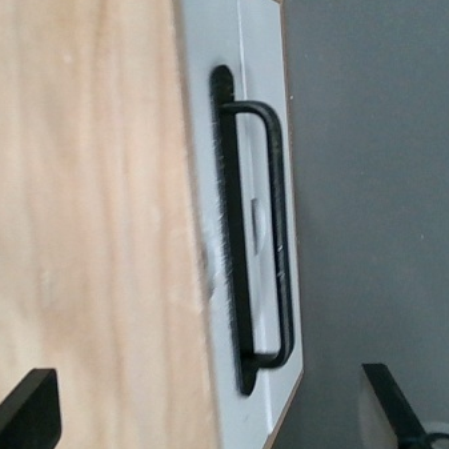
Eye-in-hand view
In the photo, the handle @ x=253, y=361 is found to the right of the gripper.
In the gripper's forward direction, the gap from the tips to the handle measures 160 mm.
